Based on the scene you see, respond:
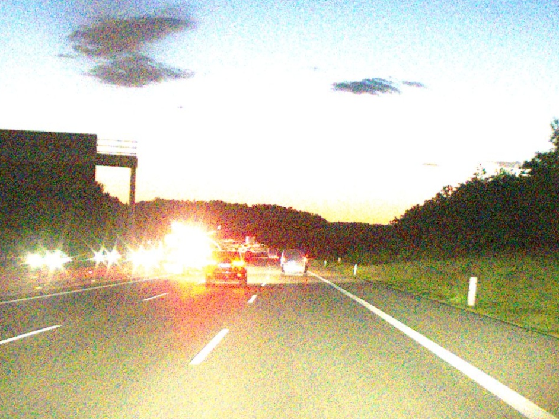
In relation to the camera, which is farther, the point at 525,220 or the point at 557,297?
the point at 525,220

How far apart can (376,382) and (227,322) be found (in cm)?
1043

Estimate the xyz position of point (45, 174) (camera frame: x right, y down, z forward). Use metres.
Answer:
(-16.09, -2.26, 66.94)

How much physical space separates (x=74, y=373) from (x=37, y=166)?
56.8 metres

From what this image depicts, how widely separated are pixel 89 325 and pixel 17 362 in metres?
7.08

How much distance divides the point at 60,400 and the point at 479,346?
888 cm

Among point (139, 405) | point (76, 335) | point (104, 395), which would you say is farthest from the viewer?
point (76, 335)

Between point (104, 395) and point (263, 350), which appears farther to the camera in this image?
point (263, 350)

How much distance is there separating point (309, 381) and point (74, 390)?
283 centimetres

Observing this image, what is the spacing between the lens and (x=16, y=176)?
6687cm

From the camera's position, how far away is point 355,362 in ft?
45.1

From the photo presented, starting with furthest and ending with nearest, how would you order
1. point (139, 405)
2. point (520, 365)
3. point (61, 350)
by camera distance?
point (61, 350) → point (520, 365) → point (139, 405)

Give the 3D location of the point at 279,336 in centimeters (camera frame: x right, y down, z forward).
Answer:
(0, 231, 1821)

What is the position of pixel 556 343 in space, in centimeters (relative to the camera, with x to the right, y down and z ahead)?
(509, 235, 1736)

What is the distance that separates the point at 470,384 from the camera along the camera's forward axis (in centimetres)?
1155

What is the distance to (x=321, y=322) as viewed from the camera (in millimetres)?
21988

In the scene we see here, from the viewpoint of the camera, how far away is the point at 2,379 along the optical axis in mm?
11405

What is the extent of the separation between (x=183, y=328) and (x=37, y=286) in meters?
18.6

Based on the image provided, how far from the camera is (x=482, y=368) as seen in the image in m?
13.2

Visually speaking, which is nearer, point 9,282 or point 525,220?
point 9,282

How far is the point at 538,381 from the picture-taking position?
11.8m

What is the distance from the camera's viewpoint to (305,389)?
10.9m

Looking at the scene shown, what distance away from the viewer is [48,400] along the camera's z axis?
9.97 meters
